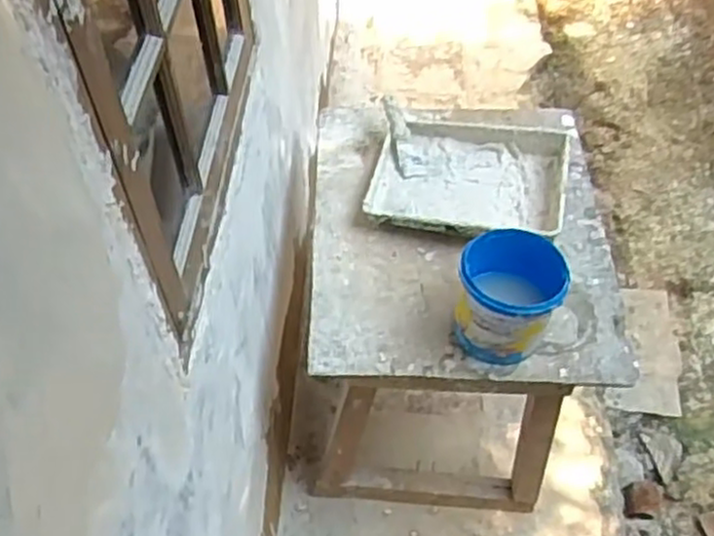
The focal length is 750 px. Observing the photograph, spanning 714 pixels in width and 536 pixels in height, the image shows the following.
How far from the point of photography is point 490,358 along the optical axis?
119.2cm

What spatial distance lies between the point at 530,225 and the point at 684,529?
0.879 meters

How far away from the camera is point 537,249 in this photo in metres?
1.172

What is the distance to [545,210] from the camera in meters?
1.403

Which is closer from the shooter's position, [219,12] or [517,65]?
[219,12]

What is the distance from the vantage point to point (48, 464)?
53.8cm

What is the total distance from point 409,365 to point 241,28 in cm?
60.6

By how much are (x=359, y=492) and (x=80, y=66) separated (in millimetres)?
1181

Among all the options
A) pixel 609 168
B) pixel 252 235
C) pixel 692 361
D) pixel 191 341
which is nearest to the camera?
pixel 191 341

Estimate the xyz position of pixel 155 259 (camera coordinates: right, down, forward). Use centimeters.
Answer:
(-21.5, -0.8, 79.8)

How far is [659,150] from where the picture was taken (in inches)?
102.39

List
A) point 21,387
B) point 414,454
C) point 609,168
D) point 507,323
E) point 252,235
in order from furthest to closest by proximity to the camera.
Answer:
point 609,168, point 414,454, point 252,235, point 507,323, point 21,387

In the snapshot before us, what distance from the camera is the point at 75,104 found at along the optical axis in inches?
23.48

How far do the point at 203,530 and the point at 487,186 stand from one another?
84.1 cm

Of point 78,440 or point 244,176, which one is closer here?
point 78,440

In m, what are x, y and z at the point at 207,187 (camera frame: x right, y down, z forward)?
(-0.202, -0.107, 1.022)

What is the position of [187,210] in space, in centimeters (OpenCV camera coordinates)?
(-21.1, -7.1, 93.8)

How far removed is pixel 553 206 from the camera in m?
1.378

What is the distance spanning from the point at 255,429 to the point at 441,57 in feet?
5.918

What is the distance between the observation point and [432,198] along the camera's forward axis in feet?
4.692

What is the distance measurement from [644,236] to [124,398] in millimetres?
1992

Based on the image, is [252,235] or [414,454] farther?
[414,454]

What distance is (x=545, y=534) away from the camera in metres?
1.565
